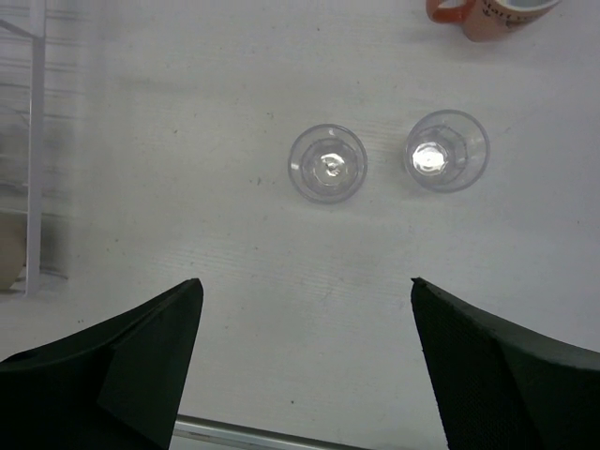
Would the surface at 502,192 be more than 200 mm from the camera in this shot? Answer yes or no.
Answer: Yes
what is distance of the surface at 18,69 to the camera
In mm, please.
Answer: Its depth is about 383 mm.
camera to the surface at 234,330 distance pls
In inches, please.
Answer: 15 in.
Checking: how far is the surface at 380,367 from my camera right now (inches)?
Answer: Approximately 15 in.
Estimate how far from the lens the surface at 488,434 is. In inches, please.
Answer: Looks like 3 in.
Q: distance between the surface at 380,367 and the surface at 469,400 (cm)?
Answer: Just about 30 cm.
